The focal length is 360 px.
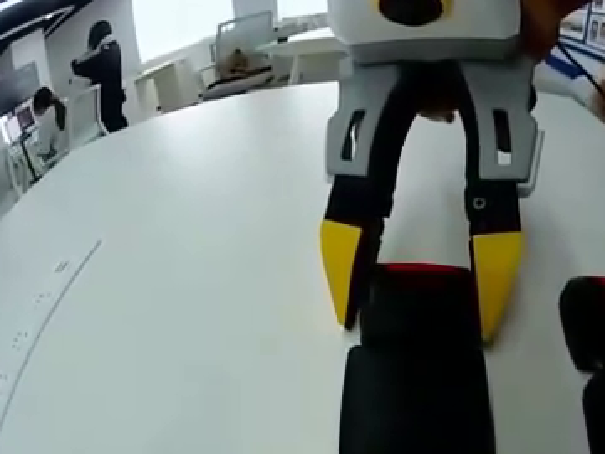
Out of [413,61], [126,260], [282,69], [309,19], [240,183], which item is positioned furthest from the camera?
[309,19]

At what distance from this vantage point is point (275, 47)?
1.869 m

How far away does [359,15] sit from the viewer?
13.8 cm

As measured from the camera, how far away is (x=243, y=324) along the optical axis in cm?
18.6

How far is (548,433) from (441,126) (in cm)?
34.1

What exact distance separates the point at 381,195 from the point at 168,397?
0.147m

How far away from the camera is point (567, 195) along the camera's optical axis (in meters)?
0.231

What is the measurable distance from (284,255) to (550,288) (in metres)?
0.162

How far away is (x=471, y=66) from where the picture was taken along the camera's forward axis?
5.58 inches

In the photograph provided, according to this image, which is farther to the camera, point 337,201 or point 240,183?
point 240,183

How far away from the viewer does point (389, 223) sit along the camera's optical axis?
0.232 m

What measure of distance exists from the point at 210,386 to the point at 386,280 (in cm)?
10.0

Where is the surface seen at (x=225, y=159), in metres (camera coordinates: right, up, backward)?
(-0.088, 0.076, -0.386)

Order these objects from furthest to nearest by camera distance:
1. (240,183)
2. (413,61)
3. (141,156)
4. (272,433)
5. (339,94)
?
(141,156)
(240,183)
(339,94)
(413,61)
(272,433)

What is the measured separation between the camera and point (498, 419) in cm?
11.1

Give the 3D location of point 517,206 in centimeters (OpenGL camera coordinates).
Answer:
(8.7, 1.2, -12.8)

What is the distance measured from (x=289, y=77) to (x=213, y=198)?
228.0cm

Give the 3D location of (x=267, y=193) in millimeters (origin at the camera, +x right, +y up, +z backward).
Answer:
(-30, 29, -300)

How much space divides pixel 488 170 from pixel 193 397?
17.2 cm

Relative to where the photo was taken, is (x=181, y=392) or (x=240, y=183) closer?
(x=181, y=392)

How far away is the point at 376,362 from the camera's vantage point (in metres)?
0.119

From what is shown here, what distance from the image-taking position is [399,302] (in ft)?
0.471

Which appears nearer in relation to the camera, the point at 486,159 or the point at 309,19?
the point at 486,159
